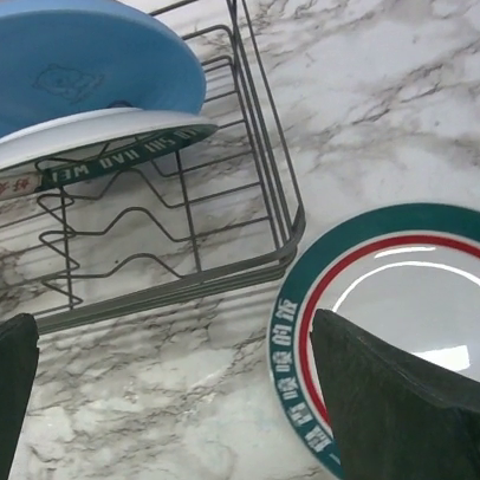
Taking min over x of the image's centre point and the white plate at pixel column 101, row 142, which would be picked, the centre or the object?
The object.
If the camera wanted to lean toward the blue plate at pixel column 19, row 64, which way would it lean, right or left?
Left.
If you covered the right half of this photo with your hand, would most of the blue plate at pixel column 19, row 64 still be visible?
Yes.
